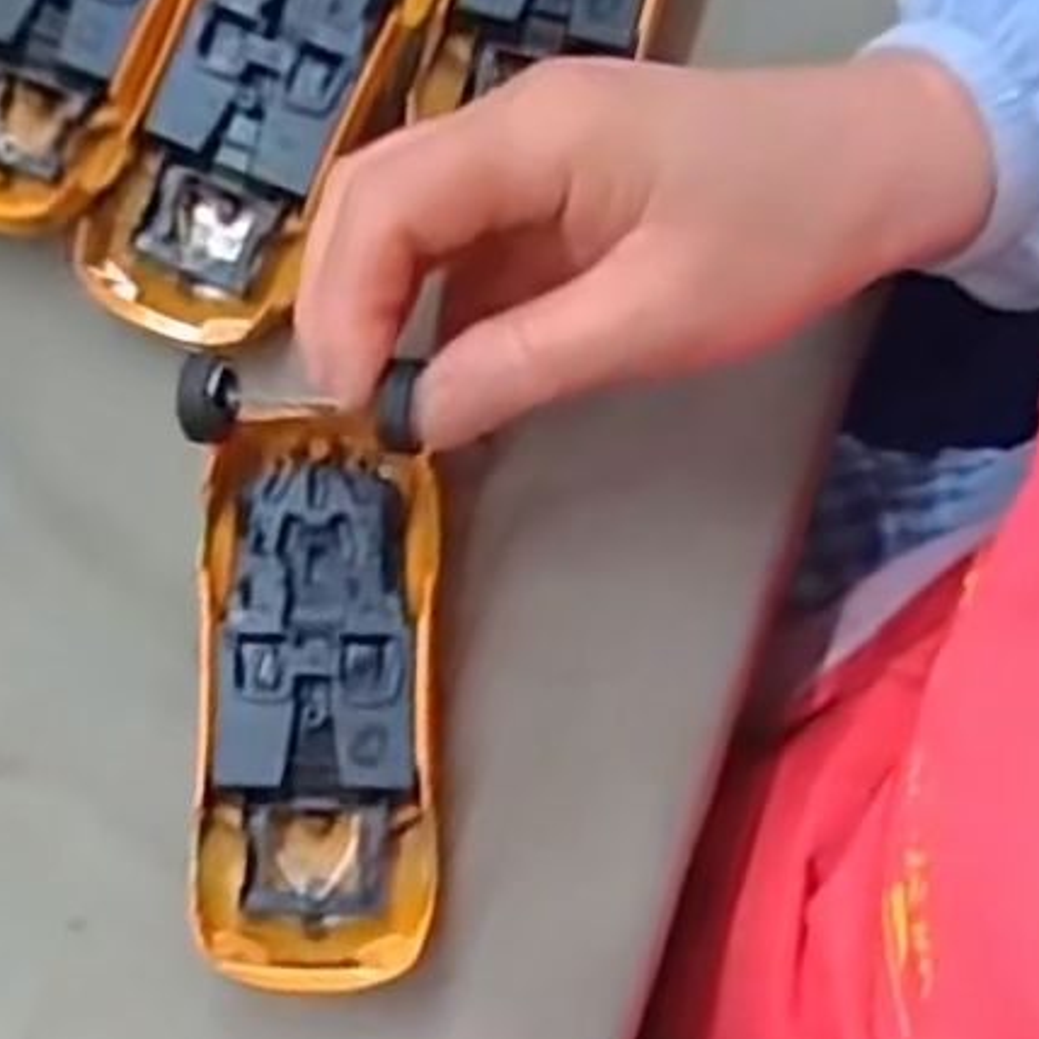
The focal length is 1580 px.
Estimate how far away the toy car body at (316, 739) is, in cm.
35.9
